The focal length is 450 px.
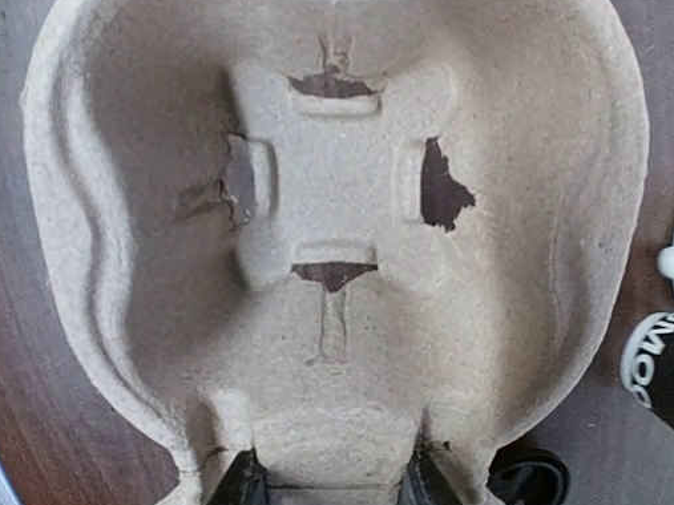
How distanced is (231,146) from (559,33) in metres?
0.073

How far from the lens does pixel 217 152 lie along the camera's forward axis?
9.7 centimetres

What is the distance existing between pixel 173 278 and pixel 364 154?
0.051 metres

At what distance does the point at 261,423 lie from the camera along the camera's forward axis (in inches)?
3.35

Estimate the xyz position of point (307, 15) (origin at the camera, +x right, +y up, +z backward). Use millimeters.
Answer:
(-5, 40, -69)

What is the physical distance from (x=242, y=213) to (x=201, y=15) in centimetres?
4.9

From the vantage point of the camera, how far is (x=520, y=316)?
8.6 cm

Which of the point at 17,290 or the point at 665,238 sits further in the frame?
the point at 665,238

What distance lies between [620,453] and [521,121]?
1.041 feet

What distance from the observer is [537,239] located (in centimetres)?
8.0

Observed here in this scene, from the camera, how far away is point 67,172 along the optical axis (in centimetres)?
6.3

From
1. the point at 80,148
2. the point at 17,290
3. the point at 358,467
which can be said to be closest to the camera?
the point at 80,148

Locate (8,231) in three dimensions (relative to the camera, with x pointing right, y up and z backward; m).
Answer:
(-0.170, 0.009, -0.191)

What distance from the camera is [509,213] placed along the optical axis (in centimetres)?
8.7

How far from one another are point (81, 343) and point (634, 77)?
10.5 cm

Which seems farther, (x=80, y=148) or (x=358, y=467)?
(x=358, y=467)

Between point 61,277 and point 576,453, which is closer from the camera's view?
point 61,277

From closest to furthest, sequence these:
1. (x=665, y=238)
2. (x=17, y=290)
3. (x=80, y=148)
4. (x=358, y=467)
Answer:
(x=80, y=148), (x=358, y=467), (x=17, y=290), (x=665, y=238)

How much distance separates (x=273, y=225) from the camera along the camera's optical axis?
108 millimetres

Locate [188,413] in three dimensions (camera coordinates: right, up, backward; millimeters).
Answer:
(-30, -32, -83)

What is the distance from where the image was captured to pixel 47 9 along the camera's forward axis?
17.5 centimetres

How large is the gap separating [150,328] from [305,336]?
0.034 meters

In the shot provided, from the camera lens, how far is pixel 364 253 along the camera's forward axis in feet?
0.361
